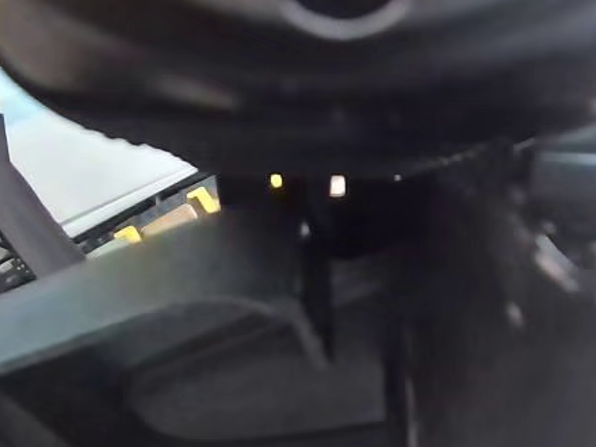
Give me the depth of point (478, 289). (Unit: centimeters) Format: JSON Answer: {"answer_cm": 6.8}
For this image, determine the depth of point (194, 161). (Unit: centimeters) Format: JSON Answer: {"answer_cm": 7.3}
Is point (298, 290) more distant from the camera than 4 centimetres? Format: JSON Answer: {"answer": true}
Give me the range from the camera to point (407, 377). (Unit: centimeters) Format: JSON Answer: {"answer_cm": 9.7}
Checking: how far is point (239, 151) from my camera right now in centimeters? Format: JSON Answer: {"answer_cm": 6.7}
